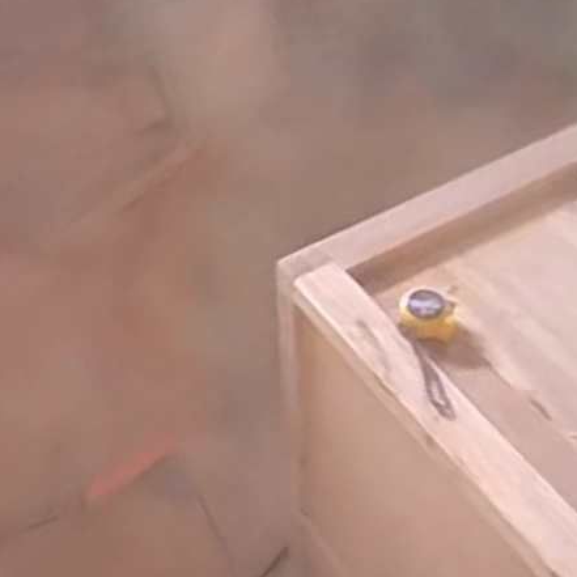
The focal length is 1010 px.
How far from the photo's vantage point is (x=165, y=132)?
2480 mm

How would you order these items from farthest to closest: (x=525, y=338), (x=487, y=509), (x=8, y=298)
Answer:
(x=8, y=298), (x=525, y=338), (x=487, y=509)

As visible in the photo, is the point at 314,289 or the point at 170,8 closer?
the point at 314,289

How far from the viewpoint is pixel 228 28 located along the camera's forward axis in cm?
243.3

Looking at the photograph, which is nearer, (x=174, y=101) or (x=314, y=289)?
(x=314, y=289)

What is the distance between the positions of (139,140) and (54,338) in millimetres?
509

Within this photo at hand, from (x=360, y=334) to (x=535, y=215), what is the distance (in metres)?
0.29

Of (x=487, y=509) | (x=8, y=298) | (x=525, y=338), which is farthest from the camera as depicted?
(x=8, y=298)

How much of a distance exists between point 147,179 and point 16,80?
37.9 cm

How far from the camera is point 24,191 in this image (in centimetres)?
229.1

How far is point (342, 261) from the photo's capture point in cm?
120.8

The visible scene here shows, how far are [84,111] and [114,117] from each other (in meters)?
0.08

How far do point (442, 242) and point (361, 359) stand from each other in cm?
20.7

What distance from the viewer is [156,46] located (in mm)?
2400

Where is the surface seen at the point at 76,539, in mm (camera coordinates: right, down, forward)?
(-418, 495, 1937)

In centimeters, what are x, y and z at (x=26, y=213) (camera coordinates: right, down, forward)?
(-60.9, -17.3, 233.8)

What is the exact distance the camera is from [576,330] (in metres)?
1.13

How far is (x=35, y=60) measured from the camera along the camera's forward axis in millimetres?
2311

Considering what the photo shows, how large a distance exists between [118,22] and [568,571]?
1.83 m

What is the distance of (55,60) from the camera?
7.664ft

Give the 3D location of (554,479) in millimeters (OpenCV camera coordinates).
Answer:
(260, 188, 991)

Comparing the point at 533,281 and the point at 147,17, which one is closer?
the point at 533,281

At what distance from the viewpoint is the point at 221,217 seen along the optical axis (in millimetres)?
2743
